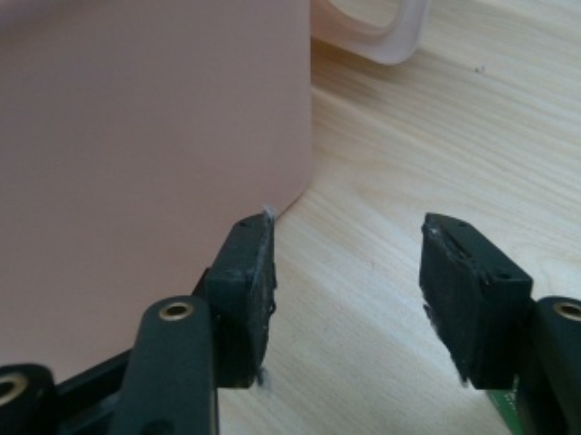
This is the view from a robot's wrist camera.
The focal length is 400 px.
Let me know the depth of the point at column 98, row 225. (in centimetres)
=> 11.2 cm.
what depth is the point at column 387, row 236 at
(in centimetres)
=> 18.2 cm.
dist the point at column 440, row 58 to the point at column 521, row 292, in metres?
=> 0.232 m.
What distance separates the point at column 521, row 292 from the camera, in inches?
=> 2.7 in.
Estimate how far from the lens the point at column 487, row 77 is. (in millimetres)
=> 243 mm.
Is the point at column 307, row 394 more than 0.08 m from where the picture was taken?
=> Yes.
